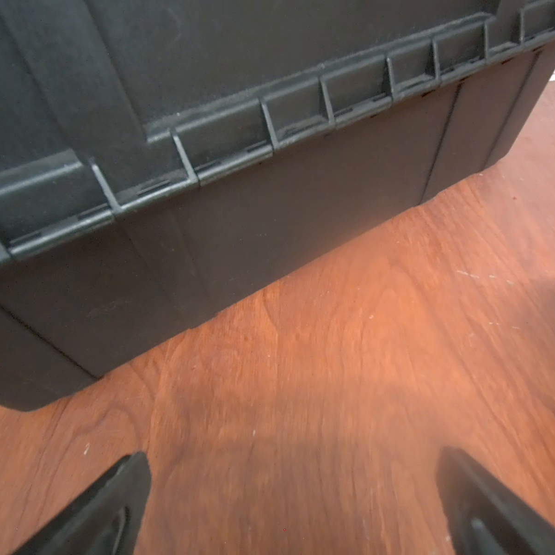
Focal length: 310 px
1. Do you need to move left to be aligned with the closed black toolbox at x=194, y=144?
yes
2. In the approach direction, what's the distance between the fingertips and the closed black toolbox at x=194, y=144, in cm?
5.1 cm
